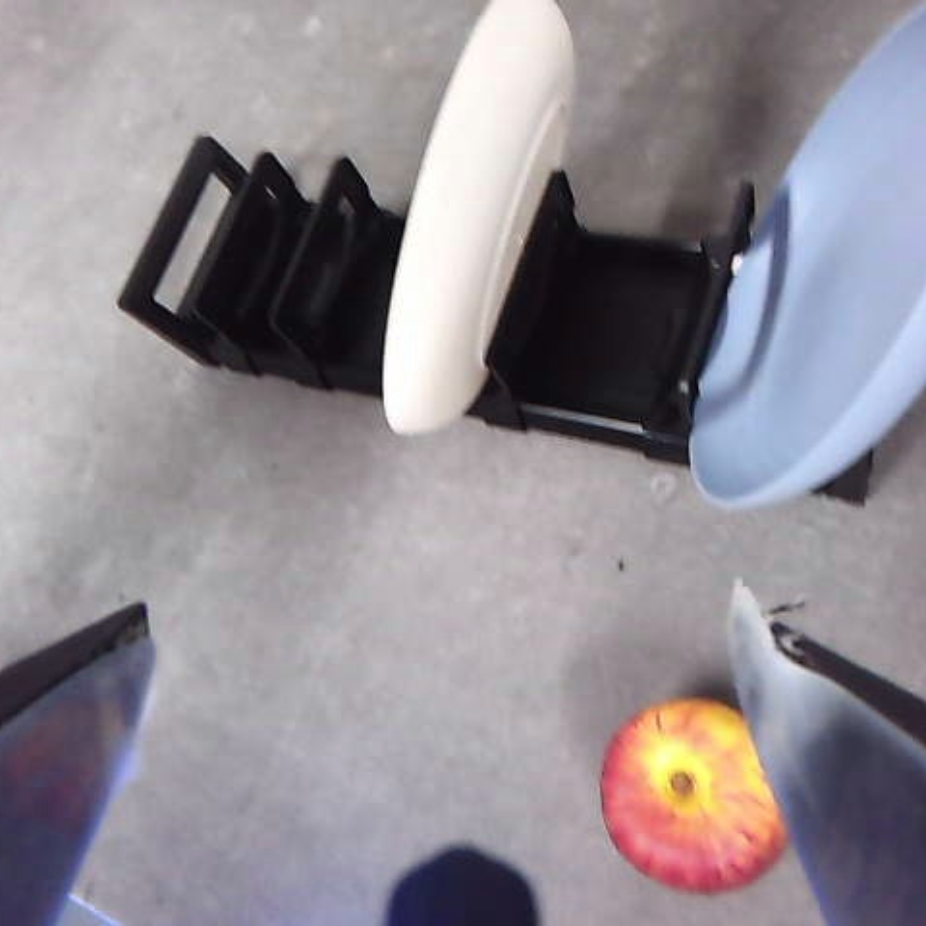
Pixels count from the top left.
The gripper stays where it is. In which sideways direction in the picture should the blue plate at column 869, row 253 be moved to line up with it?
left
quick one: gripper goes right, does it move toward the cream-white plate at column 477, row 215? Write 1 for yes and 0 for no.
1
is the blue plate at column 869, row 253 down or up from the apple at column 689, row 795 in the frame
up
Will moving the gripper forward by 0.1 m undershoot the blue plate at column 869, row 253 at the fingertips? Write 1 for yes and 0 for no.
1
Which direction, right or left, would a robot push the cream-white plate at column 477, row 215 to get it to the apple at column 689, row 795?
right
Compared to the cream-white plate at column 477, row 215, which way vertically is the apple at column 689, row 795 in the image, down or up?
down
